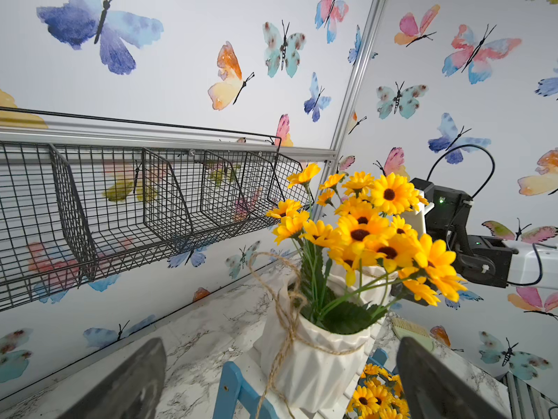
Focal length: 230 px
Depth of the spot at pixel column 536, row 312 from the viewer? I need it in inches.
The spot at pixel column 536, row 312 sits about 25.3 in away.
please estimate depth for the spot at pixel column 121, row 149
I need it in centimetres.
Roughly 35.6 cm.
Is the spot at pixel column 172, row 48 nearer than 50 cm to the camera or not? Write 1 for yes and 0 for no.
1
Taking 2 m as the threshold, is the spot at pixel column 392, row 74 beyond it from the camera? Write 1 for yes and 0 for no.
0
